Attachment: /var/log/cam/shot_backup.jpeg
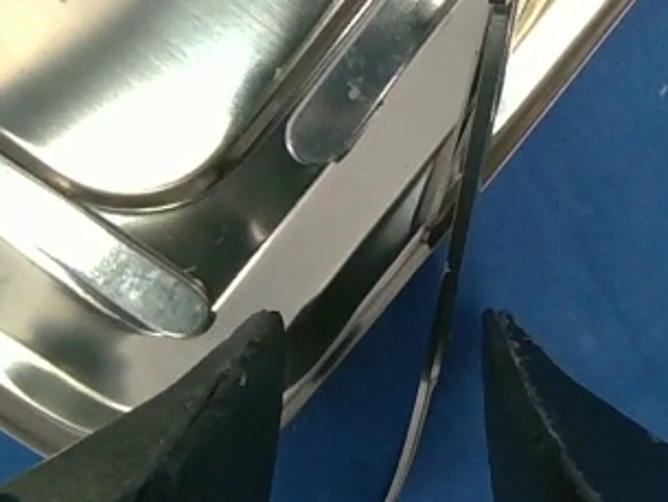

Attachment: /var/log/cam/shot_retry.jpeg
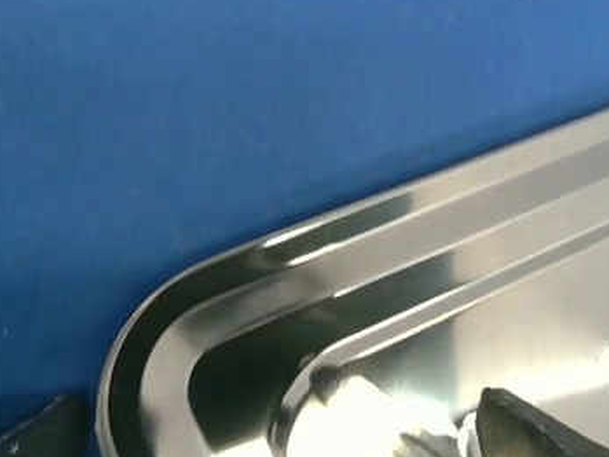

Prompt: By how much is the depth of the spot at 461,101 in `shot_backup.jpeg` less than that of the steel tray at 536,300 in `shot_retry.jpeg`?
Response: 0.043 m

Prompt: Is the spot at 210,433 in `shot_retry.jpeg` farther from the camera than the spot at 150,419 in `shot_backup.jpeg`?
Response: yes

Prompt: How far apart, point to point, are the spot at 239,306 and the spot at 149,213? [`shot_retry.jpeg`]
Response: about 0.030 m

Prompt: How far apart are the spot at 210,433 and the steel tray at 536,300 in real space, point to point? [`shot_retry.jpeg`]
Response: about 0.100 m

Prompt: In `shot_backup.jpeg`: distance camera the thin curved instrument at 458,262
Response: about 0.158 m

